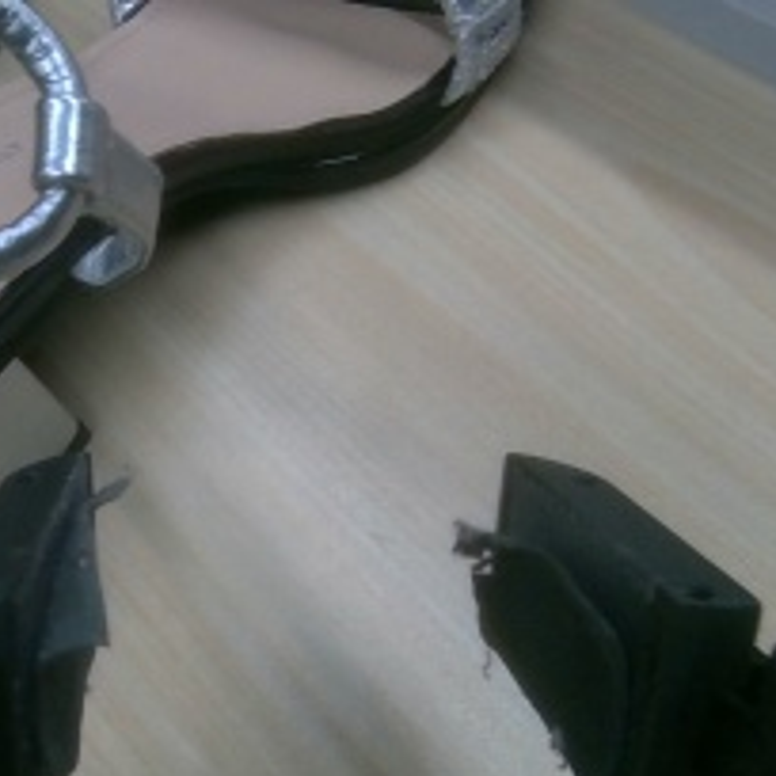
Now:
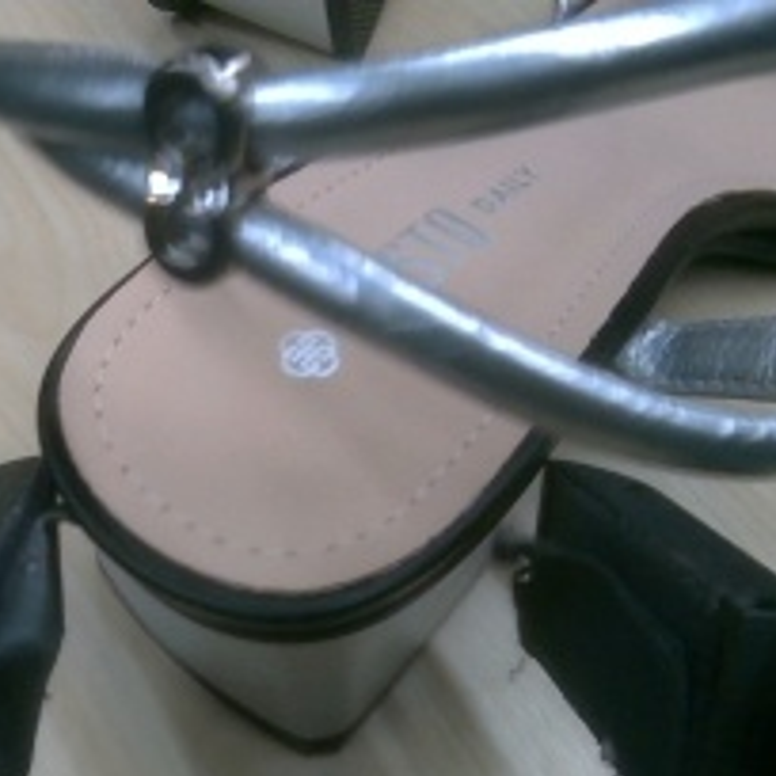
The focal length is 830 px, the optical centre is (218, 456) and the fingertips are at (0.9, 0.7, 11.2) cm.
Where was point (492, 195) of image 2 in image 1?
out of view
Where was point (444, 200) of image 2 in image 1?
out of view
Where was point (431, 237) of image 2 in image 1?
out of view
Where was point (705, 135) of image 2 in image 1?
[207, 100]
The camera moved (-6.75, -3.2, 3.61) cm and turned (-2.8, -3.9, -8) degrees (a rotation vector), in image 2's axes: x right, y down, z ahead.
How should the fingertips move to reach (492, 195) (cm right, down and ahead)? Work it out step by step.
In image 1: out of view, so can't triangulate
Estimated depth ≈ 11.6 cm
Right of the camera = (x − centre x) × depth / focal length = (492 − 218) × 11.6 / 830 = 3.8 cm
Down from the camera = (y − centre y) × depth / focal length = (195 − 456) × 11.6 / 830 = -3.6 cm
Offset = (right, down, depth) − fingertips = (3.8, -3.6, 11.6) − (0.9, 0.7, 11.2) = (2.9, -4.3, 0.4) cm
Between the fingers? no
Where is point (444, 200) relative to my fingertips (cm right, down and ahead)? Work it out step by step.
In image 1: out of view, so can't triangulate
Estimated depth ≈ 11.4 cm
Right of the camera = (x − centre x) × depth / focal length = (444 − 218) × 11.4 / 830 = 3.1 cm
Down from the camera = (y − centre y) × depth / focal length = (200 − 456) × 11.4 / 830 = -3.5 cm
Offset = (right, down, depth) − fingertips = (3.1, -3.5, 11.4) − (0.9, 0.7, 11.2) = (2.2, -4.2, 0.2) cm
Between the fingers? no
